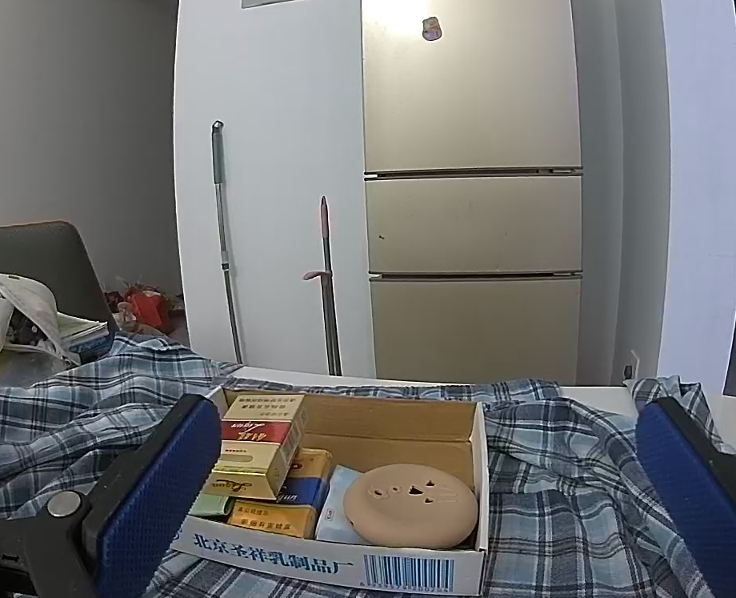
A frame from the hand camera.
How far into the scene is point (422, 252), counting from the camera? Answer in meters. Number only. Answer: 1.18
Can you see an open cardboard box? Answer: Yes.
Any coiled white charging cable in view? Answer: No.
Would you say point (446, 228) lies more than 2 m from where the camera is? Answer: No.
